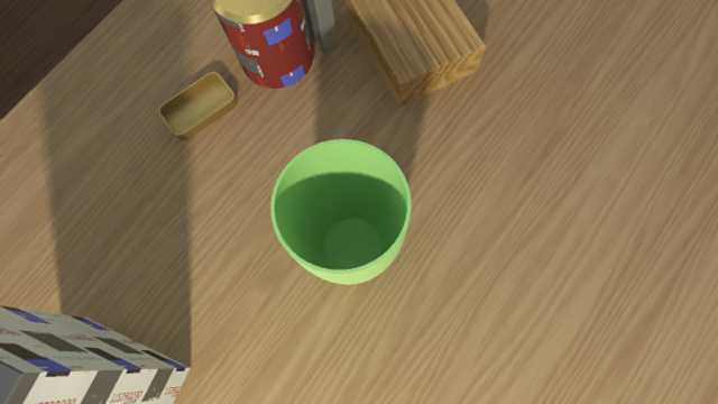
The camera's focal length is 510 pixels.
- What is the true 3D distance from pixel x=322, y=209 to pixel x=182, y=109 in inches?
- 7.4 inches
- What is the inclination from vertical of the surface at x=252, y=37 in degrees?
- 0°
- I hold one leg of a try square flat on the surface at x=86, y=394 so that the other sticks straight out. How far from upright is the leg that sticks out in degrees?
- 90°
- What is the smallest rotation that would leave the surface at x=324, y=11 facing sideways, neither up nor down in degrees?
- 0°
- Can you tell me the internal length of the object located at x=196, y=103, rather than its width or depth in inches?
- 2.6 inches
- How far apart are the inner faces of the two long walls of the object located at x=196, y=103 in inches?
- 1.5 inches
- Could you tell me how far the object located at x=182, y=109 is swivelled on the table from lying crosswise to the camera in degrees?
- 38°
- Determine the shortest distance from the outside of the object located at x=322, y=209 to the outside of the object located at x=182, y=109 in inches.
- 5.8 inches
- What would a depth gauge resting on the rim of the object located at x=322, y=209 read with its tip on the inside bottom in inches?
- 5.0 inches
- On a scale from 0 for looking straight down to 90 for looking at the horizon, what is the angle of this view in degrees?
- 18°
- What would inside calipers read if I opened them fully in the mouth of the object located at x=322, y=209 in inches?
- 3.4 inches
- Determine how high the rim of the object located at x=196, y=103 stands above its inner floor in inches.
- 0.4 inches
